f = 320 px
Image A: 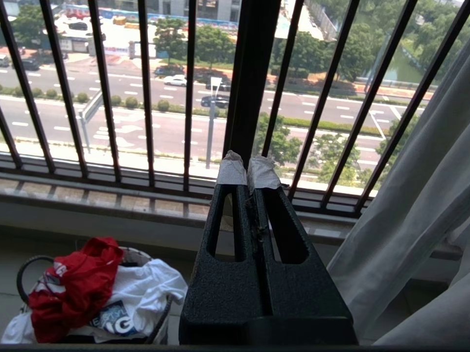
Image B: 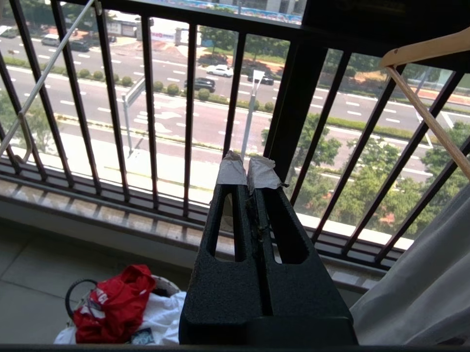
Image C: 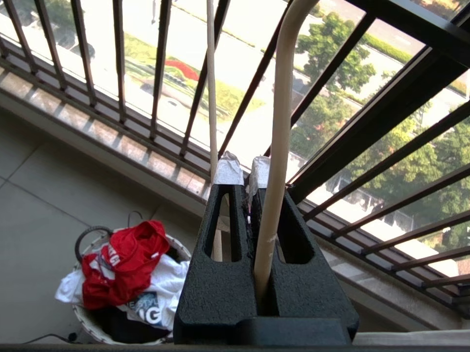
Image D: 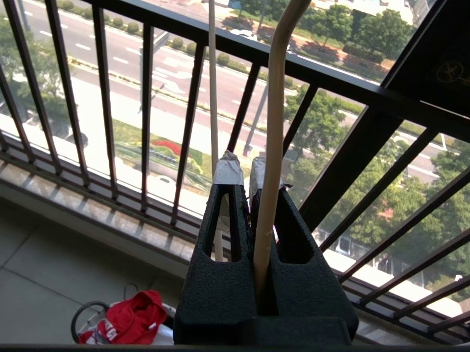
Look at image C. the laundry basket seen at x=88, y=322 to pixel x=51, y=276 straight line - 41.4 cm
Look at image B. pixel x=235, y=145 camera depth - 103.3 cm
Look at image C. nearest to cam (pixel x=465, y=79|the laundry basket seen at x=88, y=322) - pixel x=465, y=79
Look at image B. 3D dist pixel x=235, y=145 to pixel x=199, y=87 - 21.8 cm
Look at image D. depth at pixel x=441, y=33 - 52.5 cm
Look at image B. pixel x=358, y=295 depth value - 122.2 cm
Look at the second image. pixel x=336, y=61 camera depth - 79.2 cm
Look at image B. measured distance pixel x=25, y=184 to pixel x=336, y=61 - 132.0 cm
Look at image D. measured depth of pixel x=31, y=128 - 117.3 cm
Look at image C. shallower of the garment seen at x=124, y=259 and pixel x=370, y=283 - the garment seen at x=124, y=259
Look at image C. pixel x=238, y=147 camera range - 106.6 cm
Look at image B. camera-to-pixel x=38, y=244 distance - 145.7 cm
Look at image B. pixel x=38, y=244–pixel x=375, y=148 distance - 148.7 cm
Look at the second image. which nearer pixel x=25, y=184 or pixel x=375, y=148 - pixel x=375, y=148
